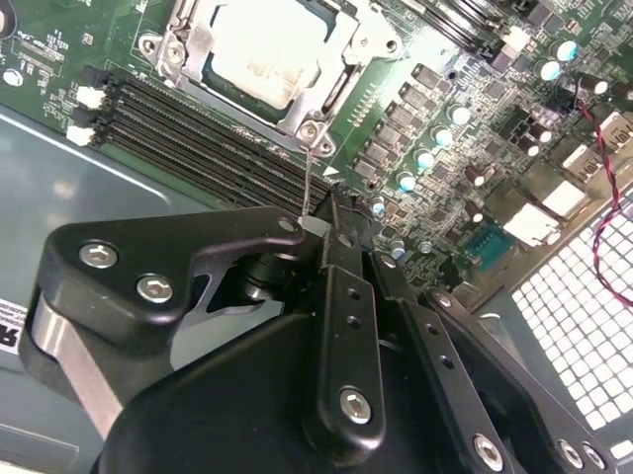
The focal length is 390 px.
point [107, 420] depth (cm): 6.3
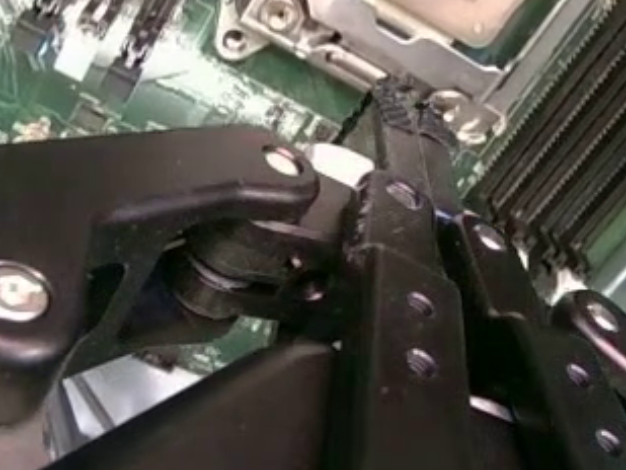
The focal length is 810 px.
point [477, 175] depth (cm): 20.7
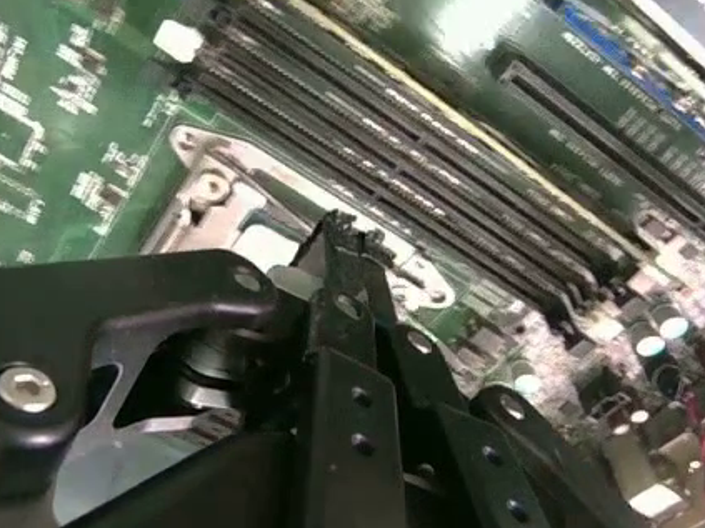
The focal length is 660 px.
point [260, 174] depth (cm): 19.2
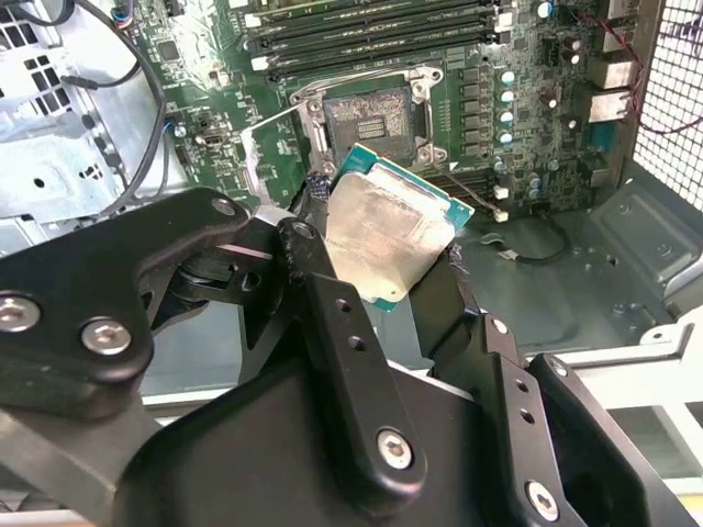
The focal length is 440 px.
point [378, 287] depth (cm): 15.5
